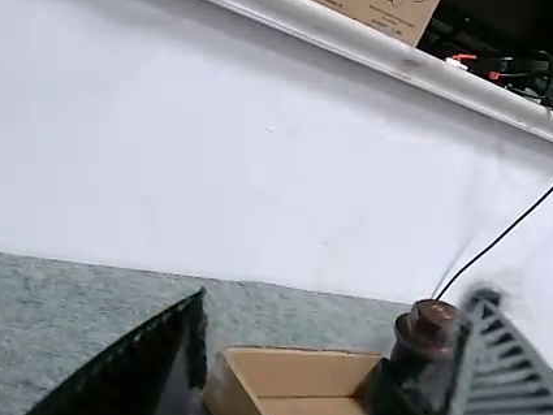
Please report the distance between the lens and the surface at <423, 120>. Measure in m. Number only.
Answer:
0.632
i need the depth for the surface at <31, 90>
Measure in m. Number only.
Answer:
0.428
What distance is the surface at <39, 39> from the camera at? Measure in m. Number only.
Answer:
0.417
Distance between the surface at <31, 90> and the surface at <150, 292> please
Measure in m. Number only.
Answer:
0.191
